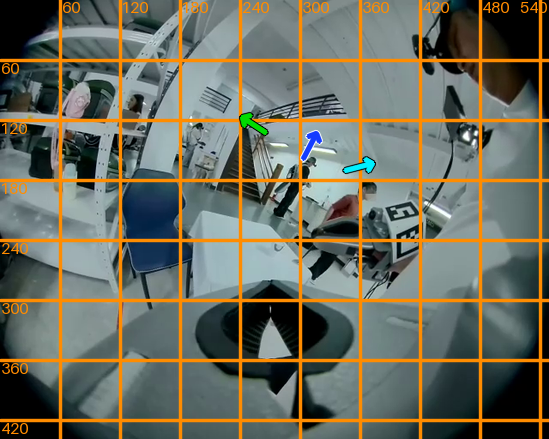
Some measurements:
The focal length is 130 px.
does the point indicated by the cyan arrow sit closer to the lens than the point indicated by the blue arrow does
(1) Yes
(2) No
(1) Yes
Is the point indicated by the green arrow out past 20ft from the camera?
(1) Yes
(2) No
(2) No
